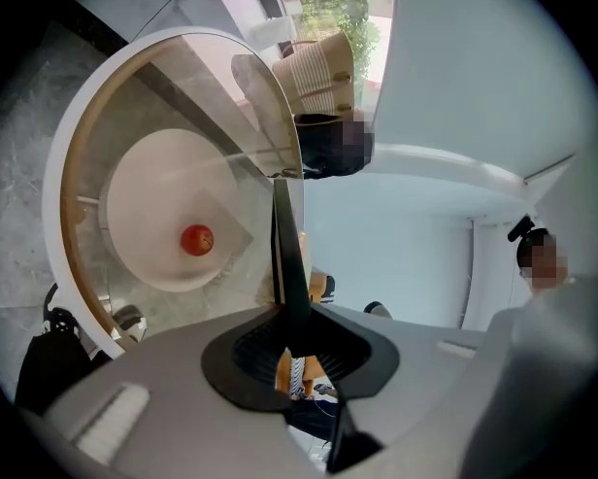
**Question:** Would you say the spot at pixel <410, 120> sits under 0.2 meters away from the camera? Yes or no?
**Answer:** no

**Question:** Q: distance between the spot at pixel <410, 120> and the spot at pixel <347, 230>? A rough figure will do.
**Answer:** approx 1.3 meters

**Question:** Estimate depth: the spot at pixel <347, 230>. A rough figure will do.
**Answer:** 1.7 meters.

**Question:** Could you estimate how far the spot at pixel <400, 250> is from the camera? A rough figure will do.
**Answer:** Close to 1.6 meters.

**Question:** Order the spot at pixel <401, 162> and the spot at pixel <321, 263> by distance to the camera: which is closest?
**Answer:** It's the spot at pixel <401, 162>.

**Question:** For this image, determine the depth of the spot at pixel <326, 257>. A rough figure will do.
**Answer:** About 1.8 meters.

